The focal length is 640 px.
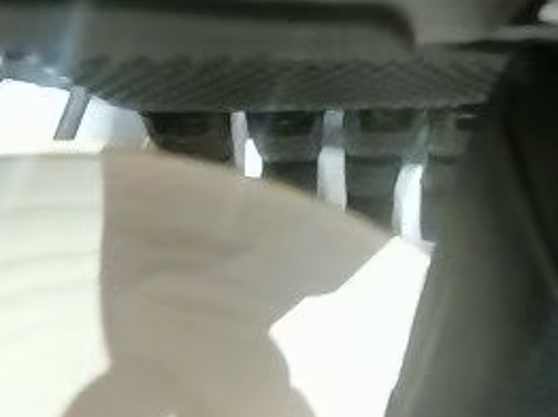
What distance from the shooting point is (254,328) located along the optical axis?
13.8 cm

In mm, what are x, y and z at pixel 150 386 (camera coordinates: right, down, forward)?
(-28, 39, 142)

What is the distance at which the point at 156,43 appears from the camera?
0.072m

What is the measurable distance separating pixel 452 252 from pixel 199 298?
3.23 inches

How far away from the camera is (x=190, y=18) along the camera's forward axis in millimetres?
66

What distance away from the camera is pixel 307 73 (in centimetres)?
8.2

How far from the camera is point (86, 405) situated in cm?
13.9

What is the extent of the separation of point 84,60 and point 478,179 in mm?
46

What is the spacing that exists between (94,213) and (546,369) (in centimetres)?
10.6

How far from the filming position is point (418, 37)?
0.068m

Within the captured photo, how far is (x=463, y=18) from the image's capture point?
63 mm

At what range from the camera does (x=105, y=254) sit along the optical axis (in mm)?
140

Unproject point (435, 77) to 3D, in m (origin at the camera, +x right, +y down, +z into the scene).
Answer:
(0.019, -0.015, 0.078)

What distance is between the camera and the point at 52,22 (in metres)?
0.068

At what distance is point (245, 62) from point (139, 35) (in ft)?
0.042

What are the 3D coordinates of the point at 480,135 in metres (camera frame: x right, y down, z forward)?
(0.021, -0.008, 0.066)
